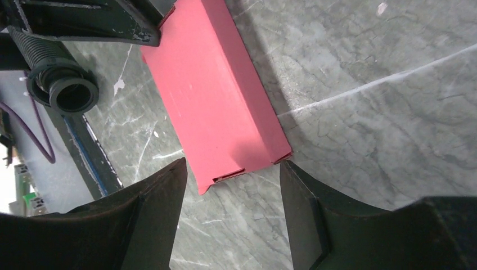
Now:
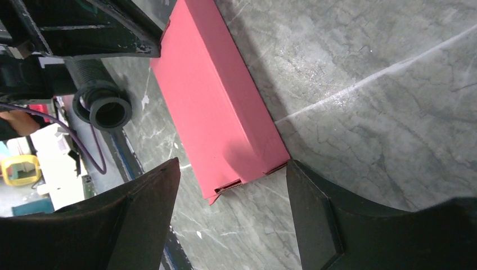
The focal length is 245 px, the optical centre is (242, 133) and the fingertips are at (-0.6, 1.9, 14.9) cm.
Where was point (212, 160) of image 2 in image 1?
[213, 150]
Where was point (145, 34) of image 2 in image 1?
[147, 21]
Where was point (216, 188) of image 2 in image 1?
[215, 177]
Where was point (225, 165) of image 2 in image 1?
[228, 155]
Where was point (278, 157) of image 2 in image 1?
[282, 149]
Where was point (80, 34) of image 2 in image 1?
[66, 12]
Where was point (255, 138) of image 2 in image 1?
[265, 132]
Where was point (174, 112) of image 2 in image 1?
[169, 102]
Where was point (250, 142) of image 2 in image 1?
[260, 135]
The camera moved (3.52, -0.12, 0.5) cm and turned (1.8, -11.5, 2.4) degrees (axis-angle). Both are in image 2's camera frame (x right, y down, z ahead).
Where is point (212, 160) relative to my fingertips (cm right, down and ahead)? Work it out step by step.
Same point in image 1: (213, 150)
Lens distortion: small
Without the rotation = (213, 150) rotated by (-1.8, 11.5, -2.4) degrees = (263, 158)
Disparity in x = 263 - 212 = 51 px
Pixels from centre = 263 - 242 = 21 px
Depth = (focal length · move right - pixels from centre · move ahead) / disparity = (245 · 3.52 - 21 · 0.5) / 51 = (862.4 - 10.5) / 51 = 851.9 / 51 = 16.7 cm
Right of the camera = (x - centre x) · depth / focal length = (212 - 242) · 16.7 / 245 = -2.0 cm
Down from the camera = (y - centre y) · depth / focal length = (160 - 133) · 16.7 / 245 = 1.8 cm
Offset = (right, down, depth) - fingertips = (-2.0, 1.8, 16.7) - (-0.6, 1.9, 14.9) = (-1.4, -0.1, 1.8) cm
Between the fingers? maybe
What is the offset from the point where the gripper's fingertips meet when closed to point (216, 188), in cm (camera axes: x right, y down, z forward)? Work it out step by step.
Same point in image 1: (215, 177)
Lens distortion: small
Without the rotation = (215, 177) rotated by (-1.8, 11.5, -2.4) degrees = (266, 185)
Disparity in x = 266 - 216 = 50 px
Pixels from centre = 266 - 242 = 24 px
Depth = (focal length · move right - pixels from centre · move ahead) / disparity = (245 · 3.52 - 24 · 0.5) / 50 = (862.4 - 12) / 50 = 850.4 / 50 = 17.0 cm
Right of the camera = (x - centre x) · depth / focal length = (216 - 242) · 17.0 / 245 = -1.8 cm
Down from the camera = (y - centre y) · depth / focal length = (188 - 133) · 17.0 / 245 = 3.8 cm
Offset = (right, down, depth) - fingertips = (-1.8, 3.8, 17.0) - (-0.6, 1.9, 14.9) = (-1.2, 1.9, 2.1) cm
Between the fingers? no
